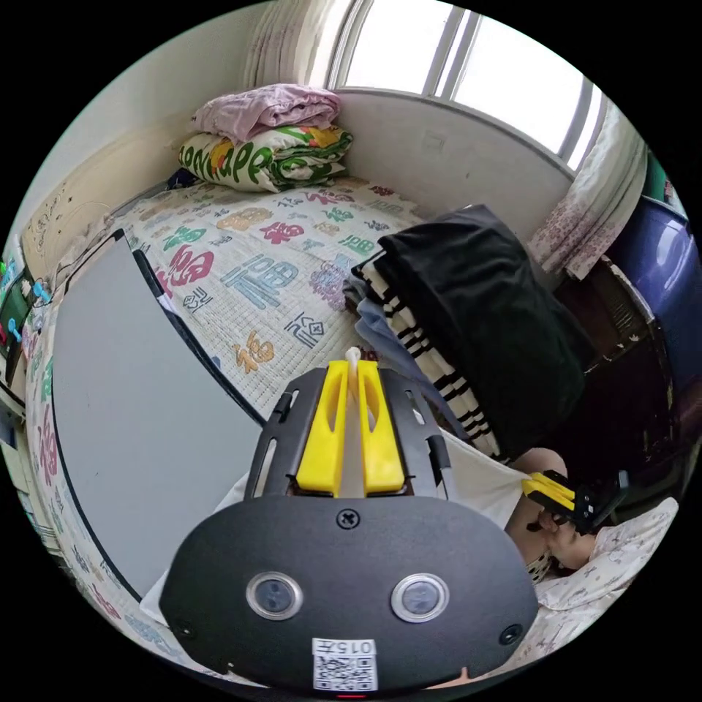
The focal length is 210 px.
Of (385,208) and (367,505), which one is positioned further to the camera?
(385,208)

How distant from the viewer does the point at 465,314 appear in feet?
0.917

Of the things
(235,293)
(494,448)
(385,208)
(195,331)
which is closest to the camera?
(494,448)

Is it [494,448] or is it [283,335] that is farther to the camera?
[283,335]

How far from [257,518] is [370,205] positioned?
3.791 ft

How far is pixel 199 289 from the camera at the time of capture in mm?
428

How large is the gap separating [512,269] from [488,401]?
245mm

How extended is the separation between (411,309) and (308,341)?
8.45 inches

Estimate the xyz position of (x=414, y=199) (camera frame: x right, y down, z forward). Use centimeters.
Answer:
(35.8, -92.6, 96.5)

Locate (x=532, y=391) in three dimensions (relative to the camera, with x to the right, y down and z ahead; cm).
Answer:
(28.8, 5.4, 25.2)

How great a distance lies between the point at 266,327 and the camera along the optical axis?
1.353 feet

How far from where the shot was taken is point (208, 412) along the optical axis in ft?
0.971

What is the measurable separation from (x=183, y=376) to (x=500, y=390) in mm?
557

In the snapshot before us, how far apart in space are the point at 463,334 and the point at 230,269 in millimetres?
582

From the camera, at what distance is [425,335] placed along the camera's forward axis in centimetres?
32.2

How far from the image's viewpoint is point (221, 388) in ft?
1.046

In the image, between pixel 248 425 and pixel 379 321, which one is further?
pixel 379 321

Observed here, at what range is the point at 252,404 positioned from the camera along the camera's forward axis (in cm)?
33.0

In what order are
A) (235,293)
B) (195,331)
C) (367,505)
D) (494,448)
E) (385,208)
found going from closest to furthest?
1. (367,505)
2. (494,448)
3. (195,331)
4. (235,293)
5. (385,208)

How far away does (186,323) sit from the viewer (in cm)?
37.1

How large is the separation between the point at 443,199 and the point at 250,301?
1123mm

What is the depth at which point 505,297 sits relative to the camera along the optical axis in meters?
0.277

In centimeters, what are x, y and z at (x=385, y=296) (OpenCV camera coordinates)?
(5.2, -9.9, 32.0)
